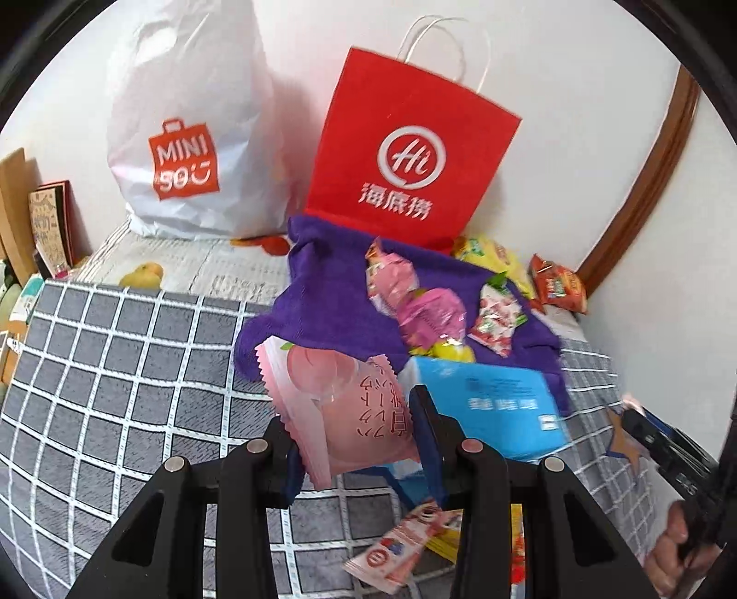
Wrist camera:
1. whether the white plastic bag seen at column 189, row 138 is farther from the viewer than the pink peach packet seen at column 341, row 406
yep
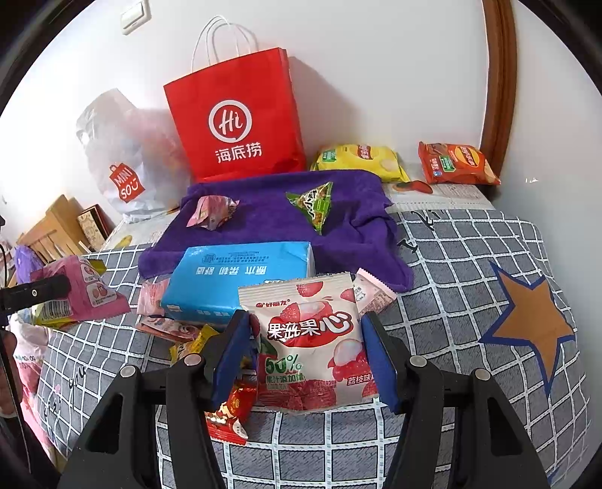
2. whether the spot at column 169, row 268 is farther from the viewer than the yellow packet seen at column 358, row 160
nope
